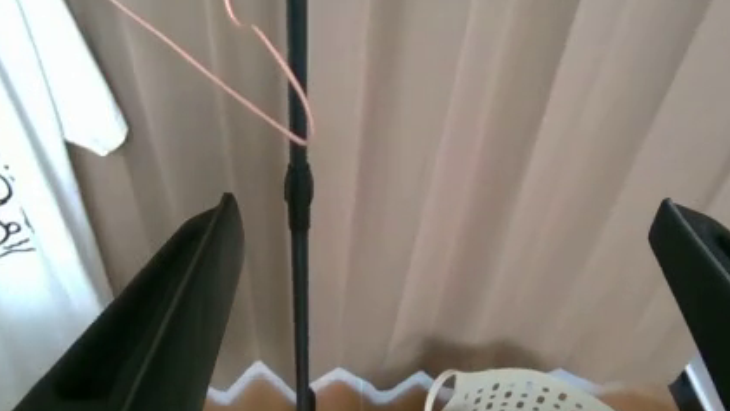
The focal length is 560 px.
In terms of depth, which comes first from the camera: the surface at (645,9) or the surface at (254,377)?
That would be the surface at (645,9).
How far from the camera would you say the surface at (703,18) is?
Around 76.0 centimetres.
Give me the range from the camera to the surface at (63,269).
About 82.7 centimetres from the camera.
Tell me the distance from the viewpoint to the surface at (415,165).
The surface at (415,165) sits about 90.1 centimetres away.
